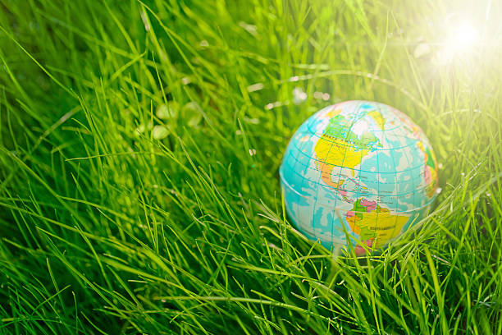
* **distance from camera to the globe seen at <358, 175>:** 392 millimetres.
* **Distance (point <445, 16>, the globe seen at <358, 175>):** 166 millimetres.
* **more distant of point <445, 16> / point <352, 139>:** Point <445, 16>.
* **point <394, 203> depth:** 395 millimetres.
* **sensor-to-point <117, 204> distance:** 434 millimetres.
